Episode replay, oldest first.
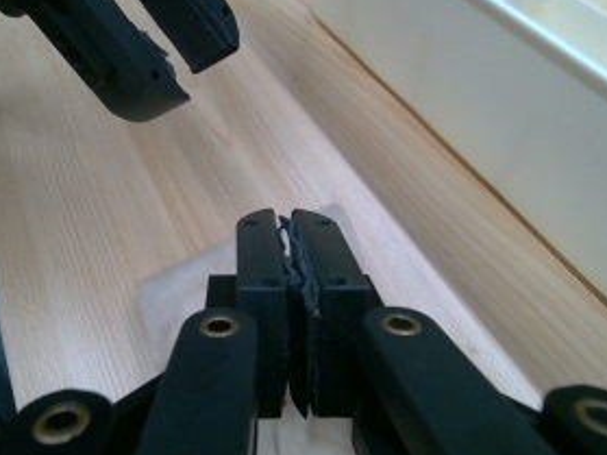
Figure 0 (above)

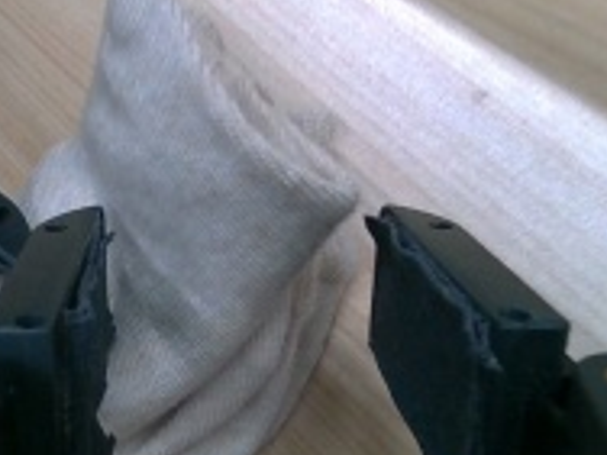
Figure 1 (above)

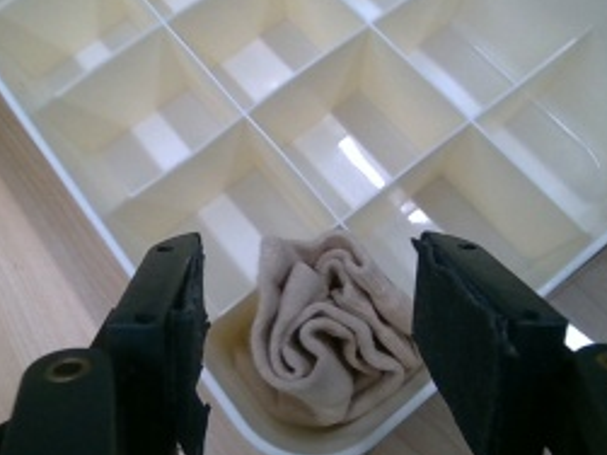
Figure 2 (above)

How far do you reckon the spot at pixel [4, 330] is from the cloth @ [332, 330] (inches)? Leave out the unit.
6.4

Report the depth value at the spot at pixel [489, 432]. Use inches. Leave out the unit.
2.9

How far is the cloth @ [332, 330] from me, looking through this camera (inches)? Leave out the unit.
6.4

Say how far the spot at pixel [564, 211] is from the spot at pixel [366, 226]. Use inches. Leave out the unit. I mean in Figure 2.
2.8

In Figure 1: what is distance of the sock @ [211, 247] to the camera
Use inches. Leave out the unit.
3.3

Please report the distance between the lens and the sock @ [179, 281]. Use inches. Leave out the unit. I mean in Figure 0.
7.6

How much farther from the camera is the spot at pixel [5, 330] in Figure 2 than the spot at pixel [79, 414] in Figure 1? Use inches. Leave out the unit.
6.5

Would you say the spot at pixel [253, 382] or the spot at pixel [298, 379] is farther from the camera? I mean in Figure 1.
spot at pixel [298, 379]

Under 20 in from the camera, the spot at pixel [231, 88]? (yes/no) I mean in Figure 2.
Yes

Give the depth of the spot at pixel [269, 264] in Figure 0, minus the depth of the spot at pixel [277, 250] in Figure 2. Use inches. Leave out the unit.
-3.9

